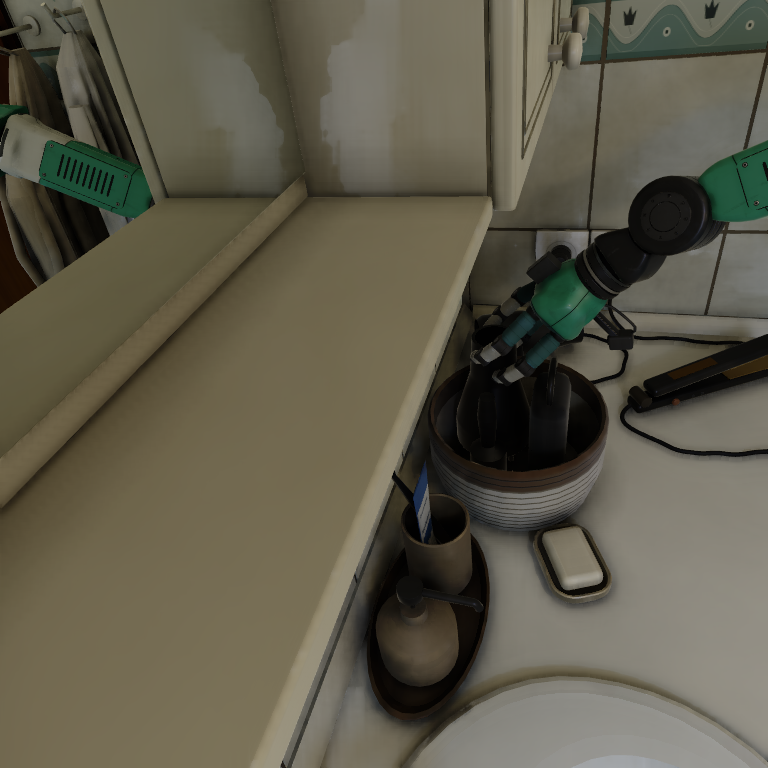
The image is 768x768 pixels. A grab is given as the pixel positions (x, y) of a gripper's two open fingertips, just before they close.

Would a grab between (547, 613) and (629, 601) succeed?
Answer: No

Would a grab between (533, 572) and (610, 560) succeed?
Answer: Yes

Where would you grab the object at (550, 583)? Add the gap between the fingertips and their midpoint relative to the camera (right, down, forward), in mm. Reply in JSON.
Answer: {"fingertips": [[532, 570], [608, 555]], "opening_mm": 90, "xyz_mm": [217, 208, 702]}

